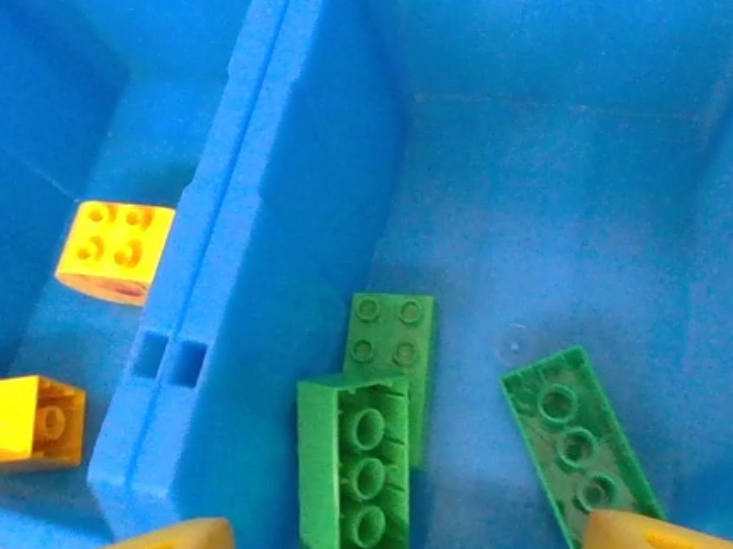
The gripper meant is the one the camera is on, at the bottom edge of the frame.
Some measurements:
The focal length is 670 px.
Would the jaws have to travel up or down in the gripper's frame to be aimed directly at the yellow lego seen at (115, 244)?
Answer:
down
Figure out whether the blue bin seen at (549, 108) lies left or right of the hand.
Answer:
right
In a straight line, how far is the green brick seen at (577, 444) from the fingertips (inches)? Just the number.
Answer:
5.8
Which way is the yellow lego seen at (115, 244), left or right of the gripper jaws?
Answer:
left
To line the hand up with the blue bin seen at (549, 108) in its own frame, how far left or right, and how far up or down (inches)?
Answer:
2.5 right, 0.9 up
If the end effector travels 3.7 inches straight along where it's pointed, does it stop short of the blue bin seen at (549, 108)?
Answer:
yes
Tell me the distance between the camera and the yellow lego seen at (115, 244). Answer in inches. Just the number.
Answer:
10.2
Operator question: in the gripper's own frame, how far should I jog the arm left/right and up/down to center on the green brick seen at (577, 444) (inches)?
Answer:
2.3 right, 2.8 down
